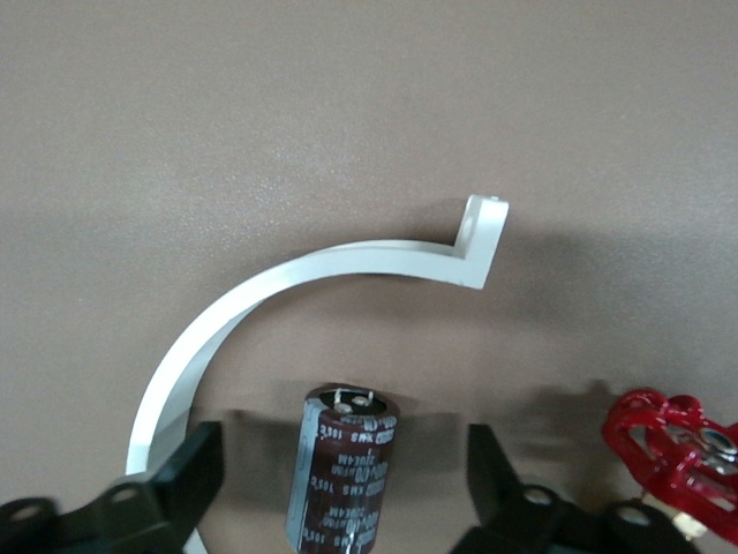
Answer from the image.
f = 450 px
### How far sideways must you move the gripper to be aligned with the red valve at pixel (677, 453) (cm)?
Close to 8.9 centimeters right.

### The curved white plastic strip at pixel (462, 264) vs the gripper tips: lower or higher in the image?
The curved white plastic strip at pixel (462, 264) is higher in the image.

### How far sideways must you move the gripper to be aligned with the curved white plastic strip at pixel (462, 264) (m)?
0.035 meters right, more or less.

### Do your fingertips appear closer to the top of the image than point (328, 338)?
No.

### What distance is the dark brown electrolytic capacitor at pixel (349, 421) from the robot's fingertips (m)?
0.042 meters in a straight line.

